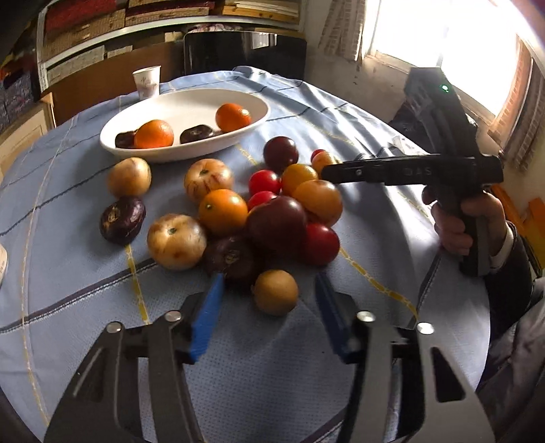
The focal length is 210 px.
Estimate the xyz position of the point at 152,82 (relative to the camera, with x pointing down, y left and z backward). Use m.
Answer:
(-0.345, 0.285, -0.363)

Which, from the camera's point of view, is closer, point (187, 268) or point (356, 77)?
point (187, 268)

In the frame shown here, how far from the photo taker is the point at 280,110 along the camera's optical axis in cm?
36.8

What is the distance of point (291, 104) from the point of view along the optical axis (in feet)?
1.26

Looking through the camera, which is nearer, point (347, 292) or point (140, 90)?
point (347, 292)

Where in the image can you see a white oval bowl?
(263, 112)

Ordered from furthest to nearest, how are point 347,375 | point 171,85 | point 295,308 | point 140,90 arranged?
point 171,85
point 140,90
point 295,308
point 347,375

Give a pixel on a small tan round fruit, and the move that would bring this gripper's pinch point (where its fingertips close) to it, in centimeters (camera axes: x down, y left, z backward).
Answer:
(275,292), offset (0.4, -0.4, 1.4)

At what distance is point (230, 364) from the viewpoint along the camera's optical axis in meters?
0.10

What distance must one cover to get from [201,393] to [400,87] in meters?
1.64

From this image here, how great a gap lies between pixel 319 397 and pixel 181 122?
37.6 centimetres

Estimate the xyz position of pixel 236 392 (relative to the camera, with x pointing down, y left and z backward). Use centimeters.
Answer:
(9.6, 1.9, -9.1)

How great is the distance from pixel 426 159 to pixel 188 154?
215 millimetres

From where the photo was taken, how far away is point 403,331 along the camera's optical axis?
0.07 meters

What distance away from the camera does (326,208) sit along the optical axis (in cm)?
15.5

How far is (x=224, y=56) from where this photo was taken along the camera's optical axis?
1.96 m

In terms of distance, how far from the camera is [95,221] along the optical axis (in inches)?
6.20

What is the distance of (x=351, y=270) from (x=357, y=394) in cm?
11.9

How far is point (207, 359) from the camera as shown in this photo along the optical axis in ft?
0.34
